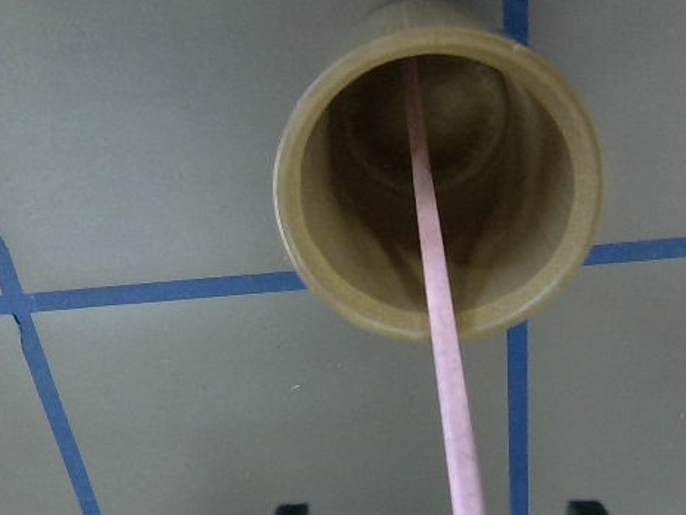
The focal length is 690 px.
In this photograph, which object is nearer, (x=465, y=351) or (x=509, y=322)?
(x=509, y=322)

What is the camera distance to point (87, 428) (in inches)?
14.41

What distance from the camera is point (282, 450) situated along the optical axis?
36.4 cm

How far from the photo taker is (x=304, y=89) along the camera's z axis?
28.8cm

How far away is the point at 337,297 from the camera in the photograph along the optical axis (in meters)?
0.185

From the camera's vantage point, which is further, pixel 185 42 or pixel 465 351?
pixel 465 351

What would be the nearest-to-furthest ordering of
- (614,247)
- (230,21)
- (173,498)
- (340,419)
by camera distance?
(230,21) → (614,247) → (340,419) → (173,498)

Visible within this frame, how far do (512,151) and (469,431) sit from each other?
0.411 feet

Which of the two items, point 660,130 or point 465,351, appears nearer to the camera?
point 660,130

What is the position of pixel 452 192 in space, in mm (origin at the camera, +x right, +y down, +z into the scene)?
(44, -26, 279)

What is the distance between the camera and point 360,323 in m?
0.187

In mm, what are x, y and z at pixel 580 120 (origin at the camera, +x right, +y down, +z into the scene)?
(57, -33, 164)

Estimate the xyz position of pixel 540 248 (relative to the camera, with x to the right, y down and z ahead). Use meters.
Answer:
(0.055, -0.002, 0.187)

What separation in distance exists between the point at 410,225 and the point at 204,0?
12.1cm

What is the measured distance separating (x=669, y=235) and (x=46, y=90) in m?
0.276

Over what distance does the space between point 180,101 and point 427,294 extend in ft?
0.520

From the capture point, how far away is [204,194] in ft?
1.016

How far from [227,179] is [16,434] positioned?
0.618 ft

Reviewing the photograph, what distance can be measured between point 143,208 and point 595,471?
0.265 metres

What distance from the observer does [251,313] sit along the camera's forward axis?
13.07 inches

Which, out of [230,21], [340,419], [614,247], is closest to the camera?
[230,21]

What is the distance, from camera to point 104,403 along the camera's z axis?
1.178ft

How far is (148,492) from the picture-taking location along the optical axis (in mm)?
381
